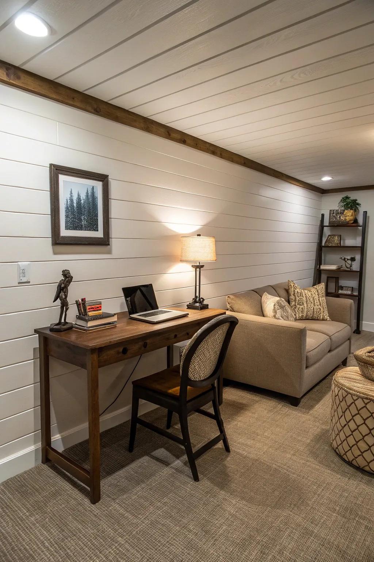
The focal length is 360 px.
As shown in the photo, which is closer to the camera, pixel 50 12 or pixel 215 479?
pixel 50 12

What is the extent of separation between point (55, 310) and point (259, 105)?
76.1 inches

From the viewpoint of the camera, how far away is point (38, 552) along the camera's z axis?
161 cm

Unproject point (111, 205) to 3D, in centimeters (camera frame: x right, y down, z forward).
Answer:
(-54, -53, 259)

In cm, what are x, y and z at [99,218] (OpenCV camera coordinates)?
(-60, -42, 248)

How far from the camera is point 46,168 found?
86.3 inches

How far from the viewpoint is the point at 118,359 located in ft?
6.65

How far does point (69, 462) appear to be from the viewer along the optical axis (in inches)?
80.6

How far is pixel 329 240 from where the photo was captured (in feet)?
19.2

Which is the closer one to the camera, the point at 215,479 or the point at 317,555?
the point at 317,555

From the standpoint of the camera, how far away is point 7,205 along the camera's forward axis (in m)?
2.02

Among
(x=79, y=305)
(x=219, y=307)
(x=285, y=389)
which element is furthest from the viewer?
(x=219, y=307)

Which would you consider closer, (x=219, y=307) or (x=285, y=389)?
(x=285, y=389)

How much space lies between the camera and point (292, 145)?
11.3ft

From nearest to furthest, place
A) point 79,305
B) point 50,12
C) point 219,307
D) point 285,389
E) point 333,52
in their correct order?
point 50,12
point 333,52
point 79,305
point 285,389
point 219,307

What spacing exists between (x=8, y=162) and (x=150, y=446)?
1965mm

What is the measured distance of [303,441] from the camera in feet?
8.30

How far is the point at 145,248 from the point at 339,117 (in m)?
1.76

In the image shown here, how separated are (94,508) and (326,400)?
7.09 feet

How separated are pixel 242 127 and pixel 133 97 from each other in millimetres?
1003

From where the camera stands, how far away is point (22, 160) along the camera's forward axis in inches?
81.7

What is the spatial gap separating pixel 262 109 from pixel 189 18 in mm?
1153

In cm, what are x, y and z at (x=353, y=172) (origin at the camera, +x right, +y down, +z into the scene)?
(212, -138, 462)
